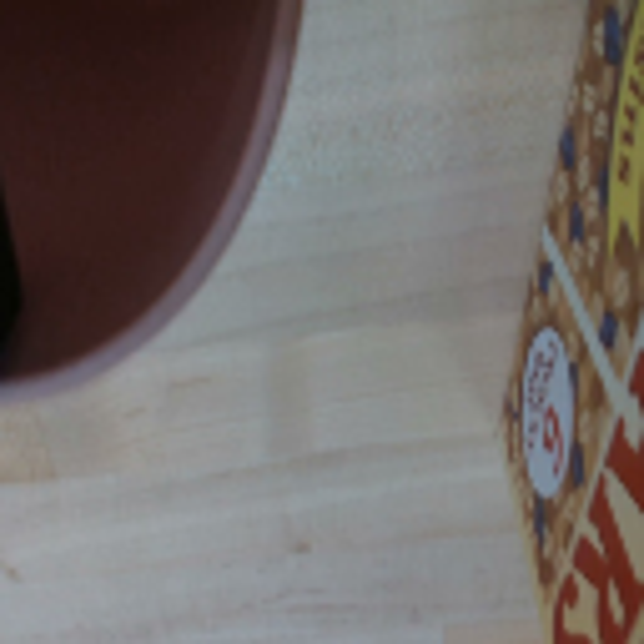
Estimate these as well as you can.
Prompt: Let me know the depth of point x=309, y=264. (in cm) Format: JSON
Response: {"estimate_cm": 17}

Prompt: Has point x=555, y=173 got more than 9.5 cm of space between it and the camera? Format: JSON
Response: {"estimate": true}

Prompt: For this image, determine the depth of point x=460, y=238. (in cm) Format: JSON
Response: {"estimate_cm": 17}

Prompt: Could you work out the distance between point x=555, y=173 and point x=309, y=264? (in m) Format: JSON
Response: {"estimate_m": 0.07}

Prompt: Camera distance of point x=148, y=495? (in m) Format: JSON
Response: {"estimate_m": 0.21}

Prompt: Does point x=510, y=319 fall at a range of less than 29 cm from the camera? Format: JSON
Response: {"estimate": true}

